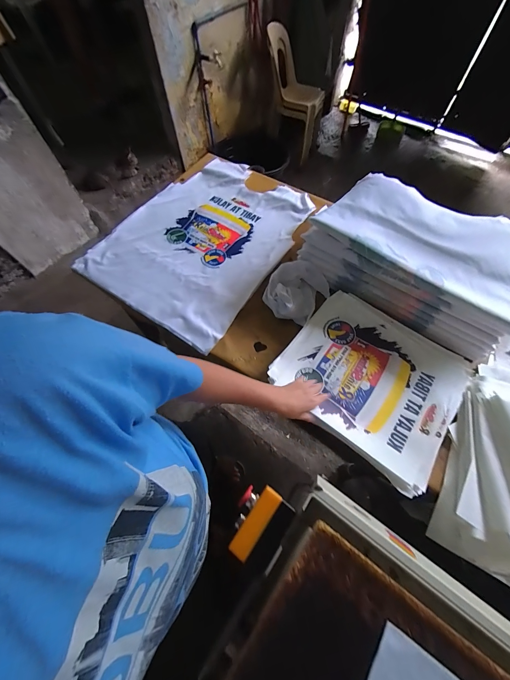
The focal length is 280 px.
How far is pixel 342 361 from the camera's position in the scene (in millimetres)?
699

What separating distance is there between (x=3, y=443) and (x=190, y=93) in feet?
8.275

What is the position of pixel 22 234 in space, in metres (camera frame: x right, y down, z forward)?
(-1.323, -0.604, 1.568)

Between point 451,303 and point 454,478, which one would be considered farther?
point 451,303

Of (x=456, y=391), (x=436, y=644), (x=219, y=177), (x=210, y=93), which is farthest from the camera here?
(x=210, y=93)

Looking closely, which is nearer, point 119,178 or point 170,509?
point 170,509

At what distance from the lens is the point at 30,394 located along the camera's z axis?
0.453 feet

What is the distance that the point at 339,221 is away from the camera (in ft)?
2.529

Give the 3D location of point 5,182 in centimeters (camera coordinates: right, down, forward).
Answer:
(-125.4, -79.2, 138.0)

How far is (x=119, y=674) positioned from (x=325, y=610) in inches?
11.28

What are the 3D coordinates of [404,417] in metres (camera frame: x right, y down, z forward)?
(0.345, 0.180, 0.637)

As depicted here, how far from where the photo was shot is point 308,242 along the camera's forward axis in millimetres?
801

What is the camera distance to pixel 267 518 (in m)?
0.454

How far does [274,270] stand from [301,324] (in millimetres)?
194

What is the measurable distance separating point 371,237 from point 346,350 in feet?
1.028

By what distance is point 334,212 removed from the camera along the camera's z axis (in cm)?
79.3

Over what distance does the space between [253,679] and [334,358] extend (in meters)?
0.562

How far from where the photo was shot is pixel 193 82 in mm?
1840

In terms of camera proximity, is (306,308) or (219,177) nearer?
(306,308)

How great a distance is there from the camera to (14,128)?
52.11 inches

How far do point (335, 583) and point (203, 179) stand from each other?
1.216m

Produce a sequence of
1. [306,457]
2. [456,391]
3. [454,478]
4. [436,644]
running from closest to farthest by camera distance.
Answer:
1. [436,644]
2. [454,478]
3. [456,391]
4. [306,457]

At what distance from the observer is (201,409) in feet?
4.457
